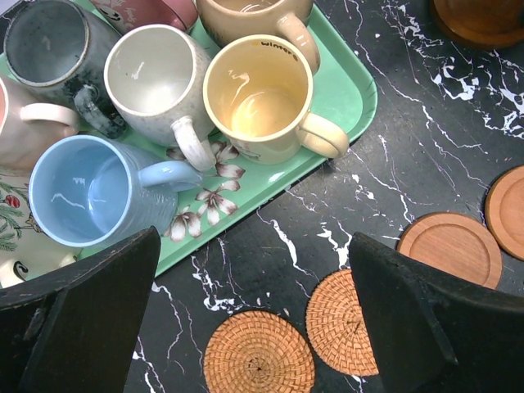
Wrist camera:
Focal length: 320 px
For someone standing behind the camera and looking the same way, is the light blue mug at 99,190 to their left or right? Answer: left
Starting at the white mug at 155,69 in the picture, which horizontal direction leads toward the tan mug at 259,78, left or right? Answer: right
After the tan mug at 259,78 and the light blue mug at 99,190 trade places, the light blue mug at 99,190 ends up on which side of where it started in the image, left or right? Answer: right
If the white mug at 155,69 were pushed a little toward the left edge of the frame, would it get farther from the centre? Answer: yes
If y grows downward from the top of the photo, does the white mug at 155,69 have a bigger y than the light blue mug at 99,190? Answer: no
